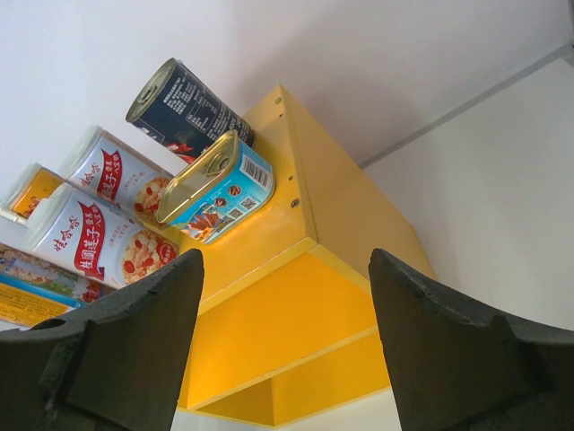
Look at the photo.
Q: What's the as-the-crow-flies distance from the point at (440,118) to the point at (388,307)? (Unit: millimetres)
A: Best guess: 669 millimetres.
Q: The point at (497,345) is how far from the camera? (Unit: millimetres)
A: Roughly 60 millimetres from the viewpoint.
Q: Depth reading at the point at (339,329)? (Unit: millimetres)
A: Around 376 millimetres.
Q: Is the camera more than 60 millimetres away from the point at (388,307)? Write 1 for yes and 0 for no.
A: 1
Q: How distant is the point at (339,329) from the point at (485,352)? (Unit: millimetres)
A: It's about 327 millimetres.
